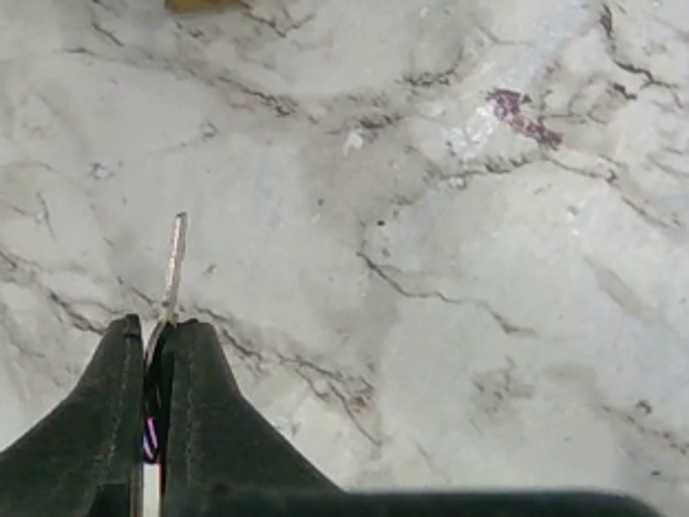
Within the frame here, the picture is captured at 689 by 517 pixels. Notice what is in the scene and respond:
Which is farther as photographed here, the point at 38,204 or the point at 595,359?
the point at 38,204

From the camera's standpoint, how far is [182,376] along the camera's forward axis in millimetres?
111

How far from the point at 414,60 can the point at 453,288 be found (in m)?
0.071

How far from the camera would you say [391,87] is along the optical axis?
0.898ft

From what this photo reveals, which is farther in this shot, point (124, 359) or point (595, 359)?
point (595, 359)

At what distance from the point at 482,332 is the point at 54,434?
18.2 centimetres

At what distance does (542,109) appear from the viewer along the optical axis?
0.259m

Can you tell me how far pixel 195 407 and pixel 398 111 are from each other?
18.6 cm

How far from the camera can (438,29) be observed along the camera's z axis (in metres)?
0.271

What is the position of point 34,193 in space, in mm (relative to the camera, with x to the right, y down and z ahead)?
(-117, -25, 316)

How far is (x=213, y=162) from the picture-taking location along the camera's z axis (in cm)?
29.1

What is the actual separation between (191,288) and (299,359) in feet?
0.149

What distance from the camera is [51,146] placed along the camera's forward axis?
31.5cm

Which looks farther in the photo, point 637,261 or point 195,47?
point 195,47

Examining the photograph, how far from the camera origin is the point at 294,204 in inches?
11.03

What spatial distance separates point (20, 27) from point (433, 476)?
0.746 ft

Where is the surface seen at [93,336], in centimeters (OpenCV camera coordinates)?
(-8.9, 2.8, 30.0)

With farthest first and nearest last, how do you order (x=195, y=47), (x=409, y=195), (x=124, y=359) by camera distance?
(x=195, y=47)
(x=409, y=195)
(x=124, y=359)

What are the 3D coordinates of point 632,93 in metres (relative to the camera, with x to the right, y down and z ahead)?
(0.078, -0.046, 0.251)

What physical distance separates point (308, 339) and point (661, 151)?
114mm

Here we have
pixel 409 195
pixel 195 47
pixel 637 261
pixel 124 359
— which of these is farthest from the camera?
pixel 195 47

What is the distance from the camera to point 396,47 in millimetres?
274

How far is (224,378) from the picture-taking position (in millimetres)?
112
